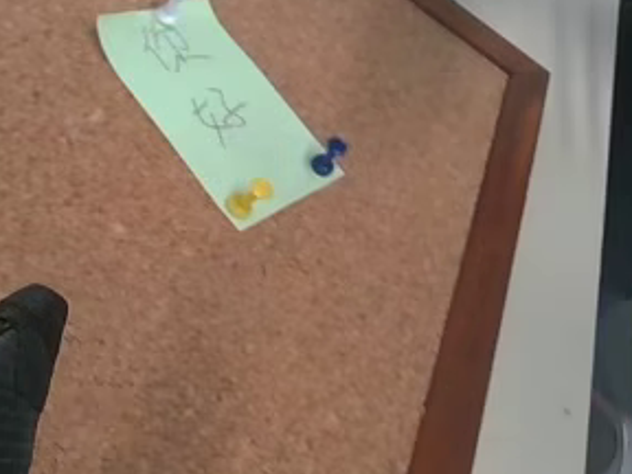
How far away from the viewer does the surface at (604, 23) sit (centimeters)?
46.2 centimeters

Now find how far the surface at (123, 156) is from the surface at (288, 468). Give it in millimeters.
92 millimeters

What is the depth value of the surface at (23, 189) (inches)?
8.2 inches

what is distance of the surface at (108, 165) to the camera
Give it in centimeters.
22.5 centimeters

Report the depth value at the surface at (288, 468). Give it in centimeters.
20.5 centimeters

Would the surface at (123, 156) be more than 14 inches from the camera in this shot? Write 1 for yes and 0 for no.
0

